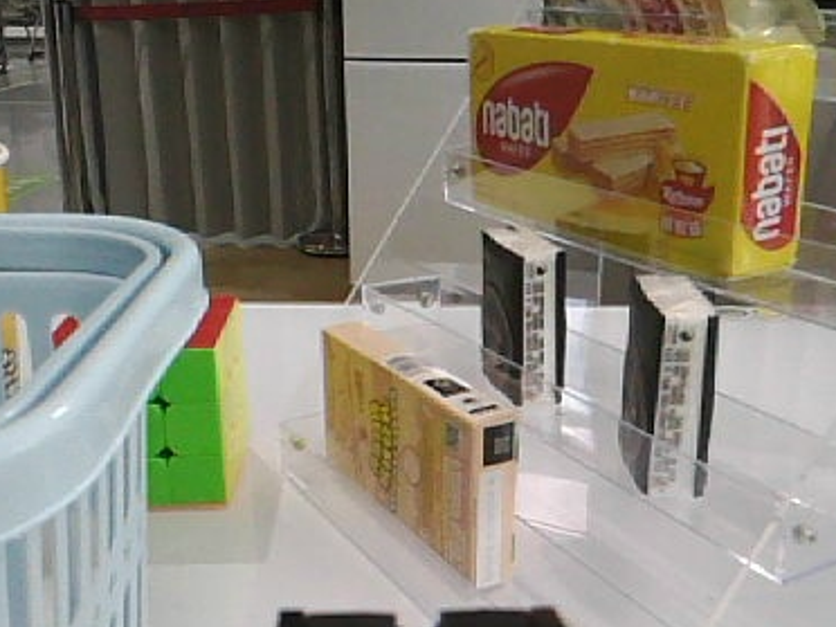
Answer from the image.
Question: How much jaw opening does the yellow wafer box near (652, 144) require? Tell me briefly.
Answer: My estimate is 9.2 centimetres.

